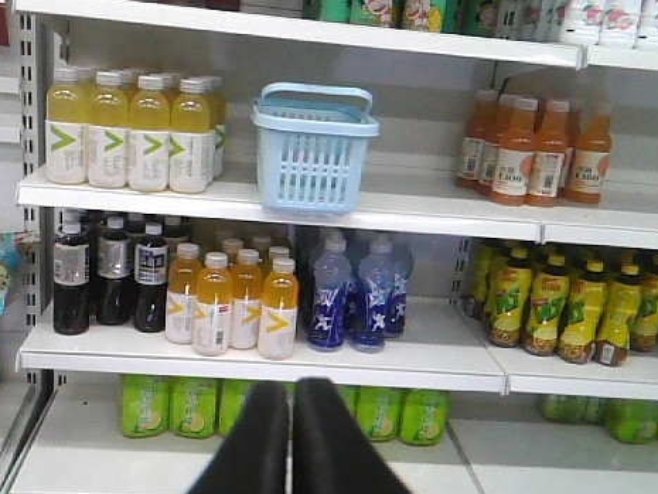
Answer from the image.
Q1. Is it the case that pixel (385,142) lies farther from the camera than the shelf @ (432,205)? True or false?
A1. true

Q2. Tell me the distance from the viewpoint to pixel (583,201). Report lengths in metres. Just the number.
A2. 1.281

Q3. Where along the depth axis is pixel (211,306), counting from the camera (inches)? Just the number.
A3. 44.5

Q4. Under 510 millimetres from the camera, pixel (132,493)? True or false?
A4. false

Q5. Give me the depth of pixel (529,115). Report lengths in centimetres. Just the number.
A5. 120.3

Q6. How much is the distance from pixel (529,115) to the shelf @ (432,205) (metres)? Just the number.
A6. 0.228

